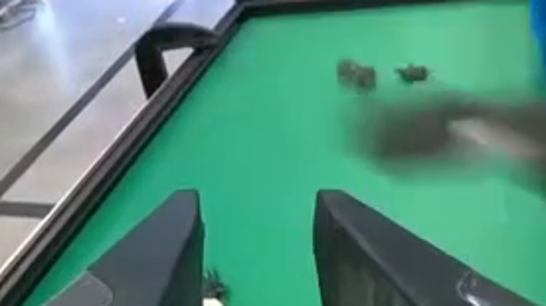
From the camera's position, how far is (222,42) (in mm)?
738

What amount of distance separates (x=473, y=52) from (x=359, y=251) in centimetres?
56.8

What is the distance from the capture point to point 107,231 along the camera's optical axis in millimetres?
495

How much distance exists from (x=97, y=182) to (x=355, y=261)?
0.474 m

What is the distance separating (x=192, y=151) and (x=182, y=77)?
4.93 inches

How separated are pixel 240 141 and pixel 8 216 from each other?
5.396 feet

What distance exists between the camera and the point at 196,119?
619mm

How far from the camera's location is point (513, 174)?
46.4 cm

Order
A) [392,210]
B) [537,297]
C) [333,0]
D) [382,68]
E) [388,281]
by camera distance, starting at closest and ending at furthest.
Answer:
[388,281]
[537,297]
[392,210]
[382,68]
[333,0]

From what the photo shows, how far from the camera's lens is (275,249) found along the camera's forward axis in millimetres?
443

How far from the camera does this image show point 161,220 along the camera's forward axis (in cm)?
9.2

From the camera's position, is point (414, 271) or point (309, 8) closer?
point (414, 271)

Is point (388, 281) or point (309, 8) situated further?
point (309, 8)

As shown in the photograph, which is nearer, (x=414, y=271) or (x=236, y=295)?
(x=414, y=271)

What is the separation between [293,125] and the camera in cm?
57.6

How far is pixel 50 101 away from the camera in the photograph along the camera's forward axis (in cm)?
265.3

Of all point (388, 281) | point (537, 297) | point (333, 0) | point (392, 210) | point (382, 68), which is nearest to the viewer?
point (388, 281)

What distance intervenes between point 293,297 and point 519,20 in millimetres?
400

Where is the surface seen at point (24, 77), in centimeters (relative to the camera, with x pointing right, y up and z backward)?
(-118.9, 35.7, -293.1)

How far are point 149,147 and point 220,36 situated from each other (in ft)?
0.654

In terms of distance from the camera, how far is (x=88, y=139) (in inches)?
90.93

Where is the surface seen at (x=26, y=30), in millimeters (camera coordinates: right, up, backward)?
(-1428, 708, -3534)

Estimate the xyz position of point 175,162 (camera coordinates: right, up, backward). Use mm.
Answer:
(-87, -9, -560)
